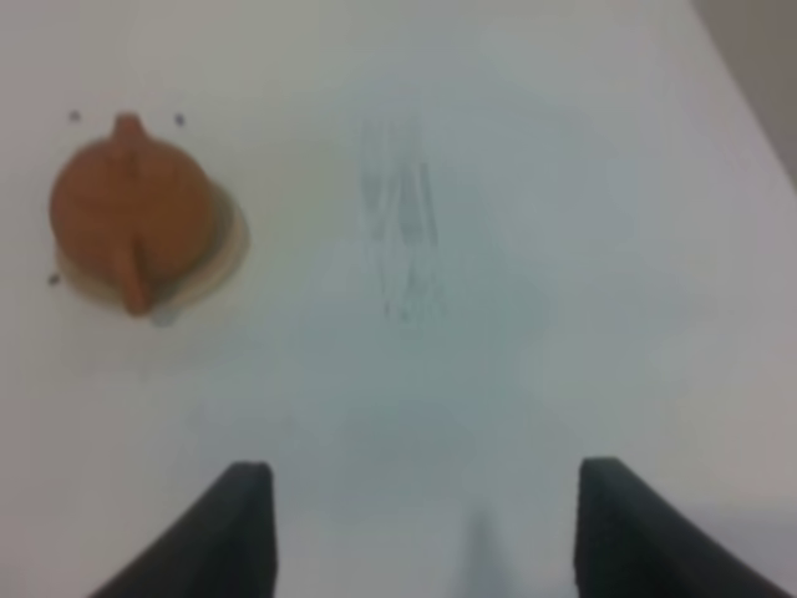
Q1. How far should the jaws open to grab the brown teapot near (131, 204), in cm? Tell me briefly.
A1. 9 centimeters, roughly.

